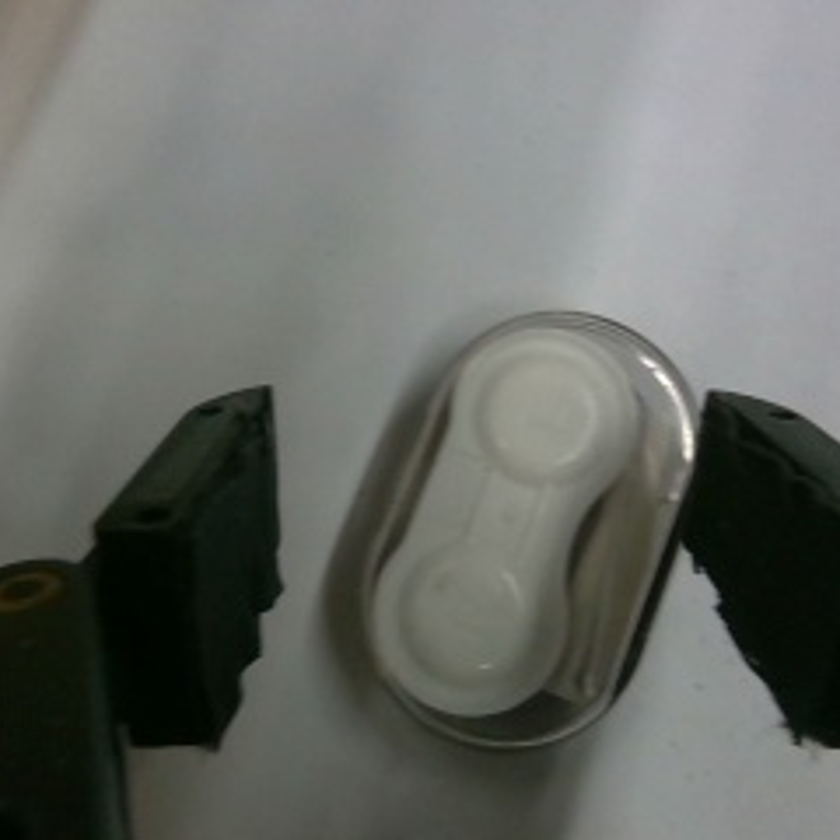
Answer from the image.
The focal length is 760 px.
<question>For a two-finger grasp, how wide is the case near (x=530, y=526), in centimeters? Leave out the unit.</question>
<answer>4.0</answer>
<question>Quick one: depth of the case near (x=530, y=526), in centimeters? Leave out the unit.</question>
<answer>10.6</answer>
